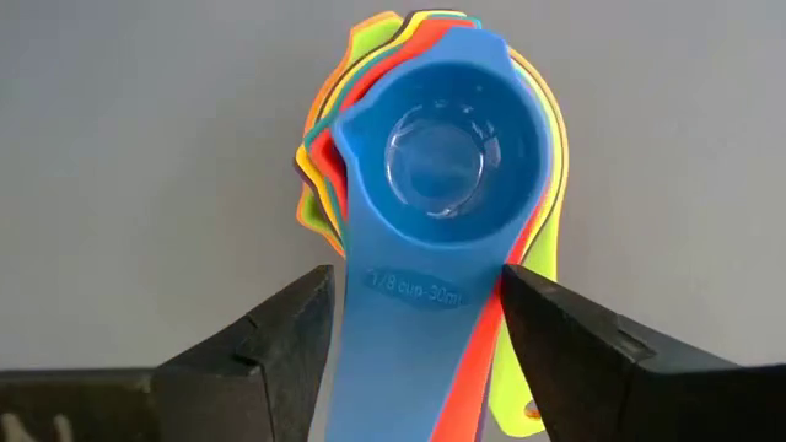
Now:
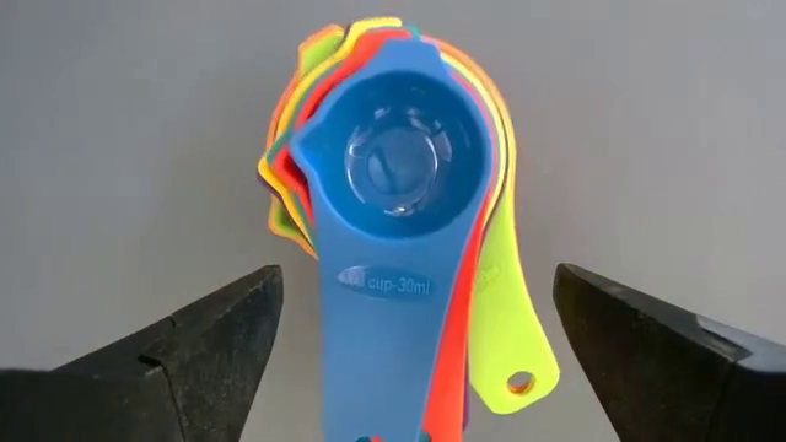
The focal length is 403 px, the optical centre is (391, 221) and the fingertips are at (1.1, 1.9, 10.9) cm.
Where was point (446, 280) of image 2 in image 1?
[481, 292]
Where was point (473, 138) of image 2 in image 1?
[528, 145]
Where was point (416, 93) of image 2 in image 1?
[473, 89]
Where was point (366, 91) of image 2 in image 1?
[422, 79]
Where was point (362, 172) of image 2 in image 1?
[403, 168]
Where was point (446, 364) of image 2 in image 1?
[466, 379]
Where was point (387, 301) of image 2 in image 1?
[416, 309]
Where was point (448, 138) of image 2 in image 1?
[499, 143]
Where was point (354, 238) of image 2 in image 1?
[389, 238]
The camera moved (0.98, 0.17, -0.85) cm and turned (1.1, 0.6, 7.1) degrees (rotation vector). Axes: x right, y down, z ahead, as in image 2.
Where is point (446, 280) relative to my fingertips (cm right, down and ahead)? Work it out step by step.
In image 1: (481, 292)
Lens distortion: small
With the camera's turn undone = (481, 292) rotated by (-1.1, -0.6, -7.1) degrees = (485, 288)
Disparity in x = 485 - 446 = 39 px
Pixels from centre = 485 - 391 = 94 px
Depth = (focal length * move right - pixels from centre * move ahead) / disparity = (403 * 0.98 - 94 * (-0.85)) / 39 = (394.94 - (-79.9)) / 39 = 474.84 / 39 = 12.2 cm
Right of the camera = (x - centre x) * depth / focal length = (446 - 391) * 12.2 / 403 = 1.7 cm
Down from the camera = (y - centre y) * depth / focal length = (280 - 221) * 12.2 / 403 = 1.8 cm
From the fingertips = (right, down, depth) - fingertips = (1.7, 1.8, 12.2) - (1.1, 1.9, 10.9) = (0.6, -0.1, 1.3) cm
Is that point where the fingertips would close? maybe
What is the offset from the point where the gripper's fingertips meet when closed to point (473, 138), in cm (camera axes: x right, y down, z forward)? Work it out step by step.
In image 1: (528, 145)
Lens distortion: small
With the camera's turn undone = (528, 145) rotated by (-1.1, -0.6, -7.1) degrees = (513, 137)
Disparity in x = 513 - 473 = 40 px
Pixels from centre = 513 - 391 = 122 px
Depth = (focal length * move right - pixels from centre * move ahead) / disparity = (403 * 0.98 - 122 * (-0.85)) / 40 = (394.94 - (-103.7)) / 40 = 498.64 / 40 = 12.5 cm
Right of the camera = (x - centre x) * depth / focal length = (473 - 391) * 12.5 / 403 = 2.5 cm
Down from the camera = (y - centre y) * depth / focal length = (138 - 221) * 12.5 / 403 = -2.6 cm
From the fingertips = (right, down, depth) - fingertips = (2.5, -2.6, 12.5) - (1.1, 1.9, 10.9) = (1.4, -4.5, 1.6) cm
Is that point where the fingertips would close? no
